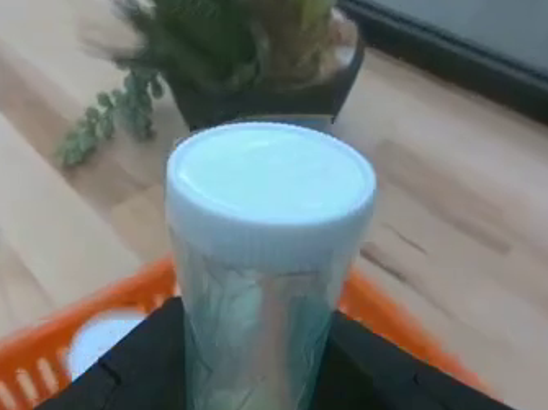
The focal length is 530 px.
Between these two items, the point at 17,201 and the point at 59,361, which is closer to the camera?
the point at 59,361

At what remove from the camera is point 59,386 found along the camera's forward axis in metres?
0.161

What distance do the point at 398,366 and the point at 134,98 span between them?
0.246m

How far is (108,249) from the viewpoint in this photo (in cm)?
24.8

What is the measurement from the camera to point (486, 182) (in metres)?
0.291

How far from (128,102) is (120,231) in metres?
0.085

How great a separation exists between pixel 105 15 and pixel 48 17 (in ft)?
0.155

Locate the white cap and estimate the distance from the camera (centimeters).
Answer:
(270,175), 7.7 centimeters

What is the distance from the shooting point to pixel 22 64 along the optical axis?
1.183ft

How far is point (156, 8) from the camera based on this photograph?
22.1cm

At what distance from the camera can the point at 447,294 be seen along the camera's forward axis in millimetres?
240

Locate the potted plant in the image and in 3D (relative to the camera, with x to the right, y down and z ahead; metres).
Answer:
(238, 26), at (-0.016, -0.075, 0.225)

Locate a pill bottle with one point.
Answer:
[264, 304]

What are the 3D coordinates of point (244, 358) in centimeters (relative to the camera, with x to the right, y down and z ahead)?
(-0.5, 2.4, 8.1)

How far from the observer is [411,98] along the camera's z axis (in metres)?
0.342

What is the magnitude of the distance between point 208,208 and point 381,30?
13.08 inches

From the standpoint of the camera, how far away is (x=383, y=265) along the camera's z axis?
250 millimetres

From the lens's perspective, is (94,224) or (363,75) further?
(363,75)

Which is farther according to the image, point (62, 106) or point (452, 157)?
point (62, 106)

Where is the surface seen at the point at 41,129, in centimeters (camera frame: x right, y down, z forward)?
(-14.2, -4.7, 30.9)
